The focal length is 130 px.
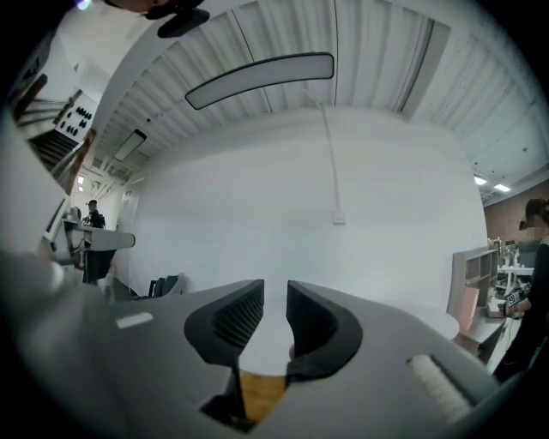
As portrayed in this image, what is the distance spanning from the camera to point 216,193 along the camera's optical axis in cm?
112.5

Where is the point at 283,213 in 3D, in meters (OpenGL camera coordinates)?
(0.052, 0.030, -0.928)

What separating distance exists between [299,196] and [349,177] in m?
0.410

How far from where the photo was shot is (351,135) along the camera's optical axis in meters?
0.933

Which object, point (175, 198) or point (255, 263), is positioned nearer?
point (255, 263)

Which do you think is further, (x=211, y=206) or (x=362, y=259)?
(x=211, y=206)

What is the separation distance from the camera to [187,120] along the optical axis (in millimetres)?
1234

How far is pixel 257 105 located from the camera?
1.150 meters

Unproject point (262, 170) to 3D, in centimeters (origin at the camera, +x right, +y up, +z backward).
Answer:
(-12.1, 40.1, -105.7)

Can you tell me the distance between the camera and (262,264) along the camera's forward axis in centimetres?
87.9

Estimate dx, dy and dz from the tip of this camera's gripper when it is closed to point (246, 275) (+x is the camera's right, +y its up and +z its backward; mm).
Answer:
(-211, -378, -782)

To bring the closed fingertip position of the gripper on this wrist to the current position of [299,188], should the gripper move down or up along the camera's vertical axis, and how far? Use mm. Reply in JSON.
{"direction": "up", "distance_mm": 270}

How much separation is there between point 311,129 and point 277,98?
0.519 meters

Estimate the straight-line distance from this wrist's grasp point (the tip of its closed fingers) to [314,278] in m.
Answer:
0.797

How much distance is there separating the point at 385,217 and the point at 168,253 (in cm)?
201.9

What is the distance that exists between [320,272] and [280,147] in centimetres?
104.7

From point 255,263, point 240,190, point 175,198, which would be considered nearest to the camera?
point 255,263

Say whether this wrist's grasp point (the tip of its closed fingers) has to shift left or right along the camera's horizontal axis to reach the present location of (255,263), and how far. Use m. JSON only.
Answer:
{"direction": "left", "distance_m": 0.145}

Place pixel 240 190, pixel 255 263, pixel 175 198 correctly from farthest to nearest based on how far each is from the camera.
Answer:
1. pixel 175 198
2. pixel 240 190
3. pixel 255 263

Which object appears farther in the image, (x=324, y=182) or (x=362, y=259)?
(x=324, y=182)

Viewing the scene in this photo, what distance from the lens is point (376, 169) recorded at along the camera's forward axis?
82.6 centimetres

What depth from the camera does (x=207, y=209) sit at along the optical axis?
1.112 meters

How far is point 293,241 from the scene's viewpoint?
86.6 cm

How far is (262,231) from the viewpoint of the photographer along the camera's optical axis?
935mm

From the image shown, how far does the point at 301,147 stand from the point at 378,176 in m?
0.666

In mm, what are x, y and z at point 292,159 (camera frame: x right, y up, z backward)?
(138, 483, -1011)

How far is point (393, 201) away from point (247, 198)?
112.5cm
